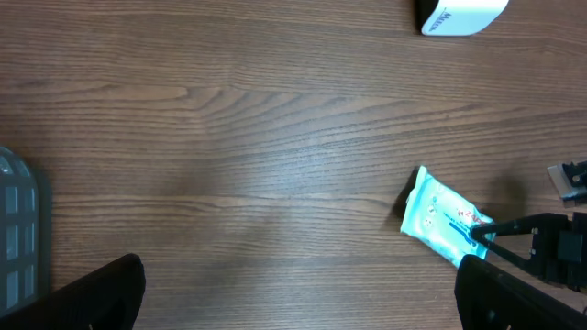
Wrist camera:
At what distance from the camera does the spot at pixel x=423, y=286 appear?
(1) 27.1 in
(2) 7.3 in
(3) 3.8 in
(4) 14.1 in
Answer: (4) 14.1 in
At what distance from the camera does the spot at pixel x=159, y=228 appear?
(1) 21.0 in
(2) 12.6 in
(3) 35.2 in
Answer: (2) 12.6 in
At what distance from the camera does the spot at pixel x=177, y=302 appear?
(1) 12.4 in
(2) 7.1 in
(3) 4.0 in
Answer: (1) 12.4 in
